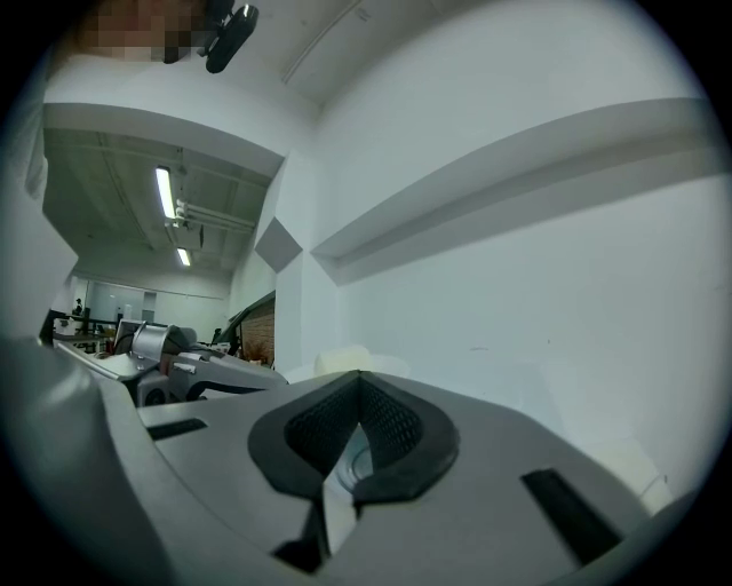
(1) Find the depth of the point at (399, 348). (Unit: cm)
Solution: ~56.1 cm
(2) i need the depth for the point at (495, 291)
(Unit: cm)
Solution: ~38.1 cm
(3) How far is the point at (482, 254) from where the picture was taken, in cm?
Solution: ~41.5 cm
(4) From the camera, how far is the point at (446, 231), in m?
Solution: ~0.495 m
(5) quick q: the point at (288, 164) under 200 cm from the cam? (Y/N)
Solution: Y
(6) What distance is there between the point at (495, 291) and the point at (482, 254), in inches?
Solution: ~4.2 in
